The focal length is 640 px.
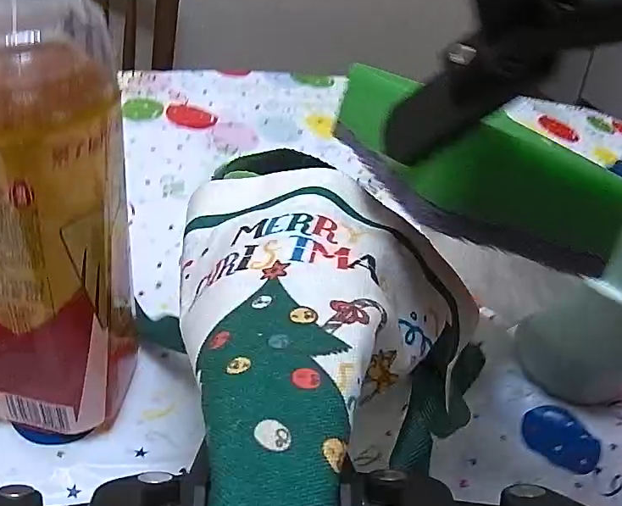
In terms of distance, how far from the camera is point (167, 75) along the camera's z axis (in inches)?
21.76

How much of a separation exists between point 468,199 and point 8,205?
0.130m

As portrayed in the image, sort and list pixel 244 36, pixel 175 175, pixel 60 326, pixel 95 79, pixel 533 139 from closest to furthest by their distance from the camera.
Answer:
1. pixel 533 139
2. pixel 95 79
3. pixel 60 326
4. pixel 175 175
5. pixel 244 36

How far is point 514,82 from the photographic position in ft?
0.427

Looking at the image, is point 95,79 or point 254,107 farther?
point 254,107

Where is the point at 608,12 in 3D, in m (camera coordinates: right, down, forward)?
(0.061, -0.050, 0.113)

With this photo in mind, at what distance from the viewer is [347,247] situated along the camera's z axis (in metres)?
0.142

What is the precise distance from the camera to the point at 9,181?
0.555 feet

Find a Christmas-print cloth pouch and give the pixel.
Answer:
(284, 340)

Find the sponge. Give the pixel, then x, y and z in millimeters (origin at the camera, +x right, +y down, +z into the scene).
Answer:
(497, 162), at (46, -22, 150)

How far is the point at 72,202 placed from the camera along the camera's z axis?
18.3 centimetres

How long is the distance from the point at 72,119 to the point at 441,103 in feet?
0.342

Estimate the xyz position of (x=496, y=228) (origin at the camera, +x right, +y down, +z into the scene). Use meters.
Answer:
(0.048, -0.007, 0.160)

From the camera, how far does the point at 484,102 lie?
13.8cm

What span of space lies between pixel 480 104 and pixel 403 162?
0.026m

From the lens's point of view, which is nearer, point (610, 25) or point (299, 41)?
point (610, 25)

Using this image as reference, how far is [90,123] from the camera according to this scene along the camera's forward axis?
179 millimetres

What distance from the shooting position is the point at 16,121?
0.163 meters
